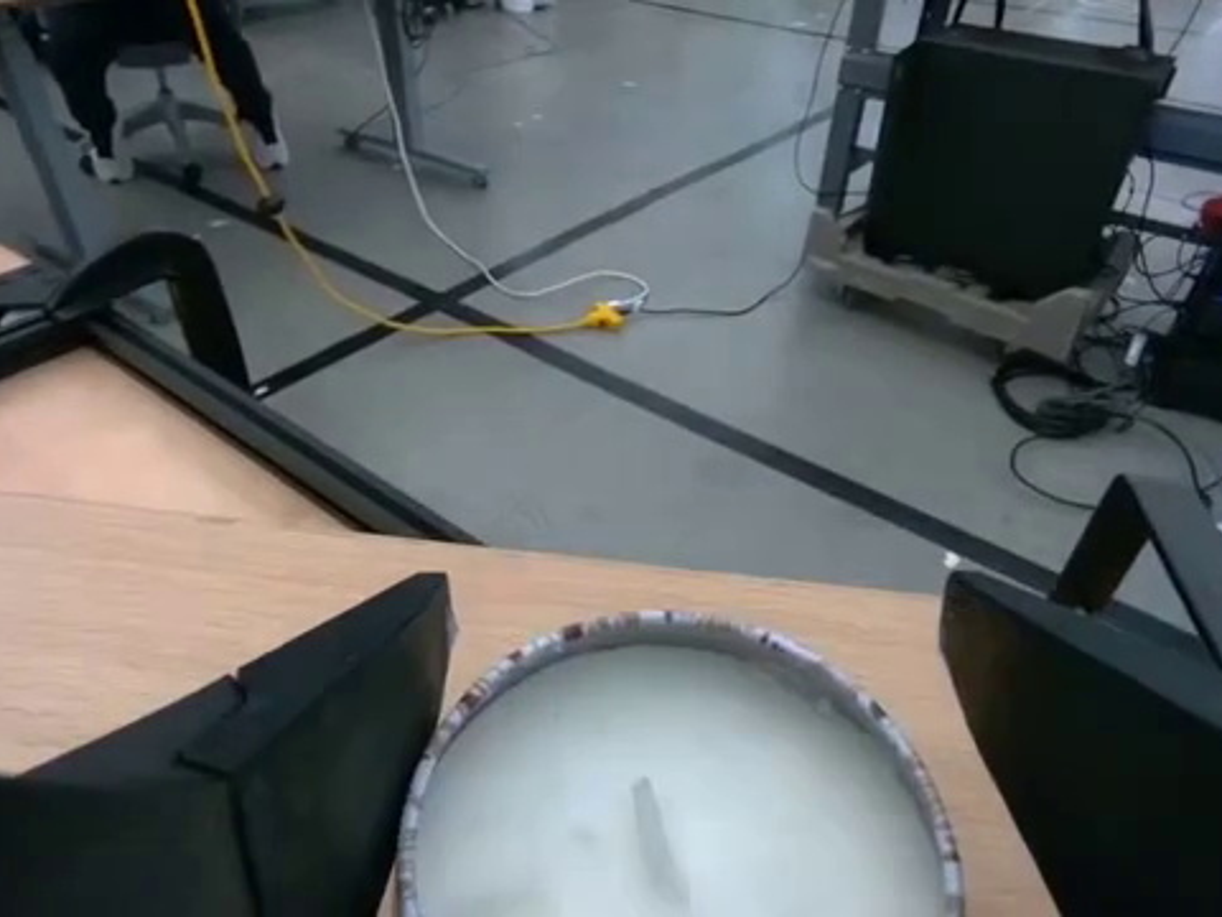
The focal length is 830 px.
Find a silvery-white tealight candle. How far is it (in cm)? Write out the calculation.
Location: (673, 762)
Edge pixels: (418, 764), (922, 764)
Size in pixels = 922 - 418 = 504 px
True size ≈ 5.7 cm
Distance from the camera = focal length · true size / size in pixels = 830 · 5.7 / 504 = 9.4 cm
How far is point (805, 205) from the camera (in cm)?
286.0
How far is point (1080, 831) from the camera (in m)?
0.080
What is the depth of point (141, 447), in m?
0.414
